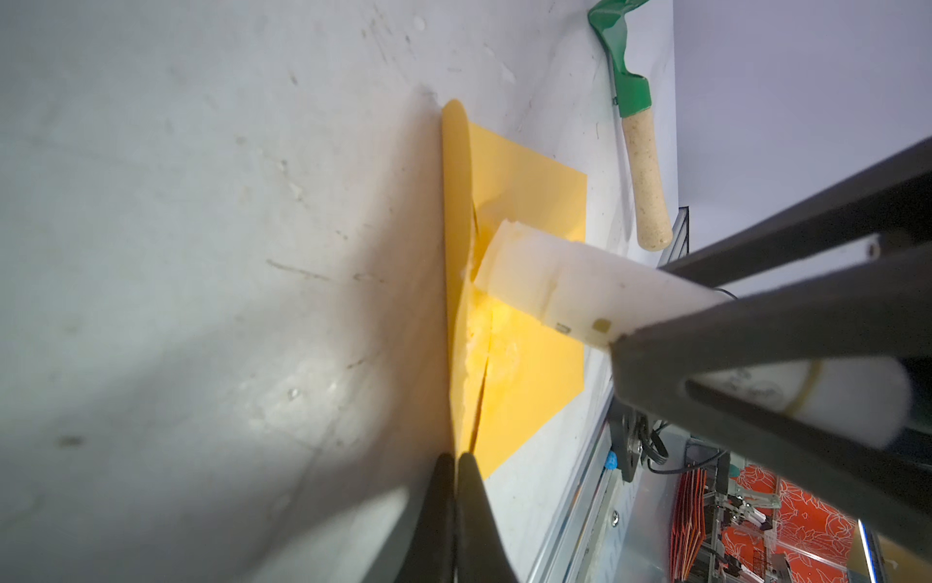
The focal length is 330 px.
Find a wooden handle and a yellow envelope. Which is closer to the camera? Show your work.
Wooden handle: pixel (655, 231), depth ~ 22.7 cm
Yellow envelope: pixel (516, 363), depth ~ 12.7 cm
Compare the depths: 12.7 < 22.7
Answer: yellow envelope
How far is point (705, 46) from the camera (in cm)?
39.6
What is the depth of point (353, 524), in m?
0.08
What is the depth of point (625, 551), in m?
0.28
